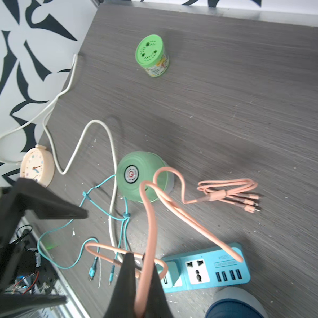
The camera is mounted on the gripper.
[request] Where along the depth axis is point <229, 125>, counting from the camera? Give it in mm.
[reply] 357 mm or so.
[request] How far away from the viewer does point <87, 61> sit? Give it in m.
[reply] Around 0.569 m.
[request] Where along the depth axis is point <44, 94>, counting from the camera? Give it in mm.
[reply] Roughly 617 mm from the viewpoint.
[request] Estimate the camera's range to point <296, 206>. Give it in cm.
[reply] 29.5 cm.
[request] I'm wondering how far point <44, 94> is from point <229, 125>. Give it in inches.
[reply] It's about 24.6 in.
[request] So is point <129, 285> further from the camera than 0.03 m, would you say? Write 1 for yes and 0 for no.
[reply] 1
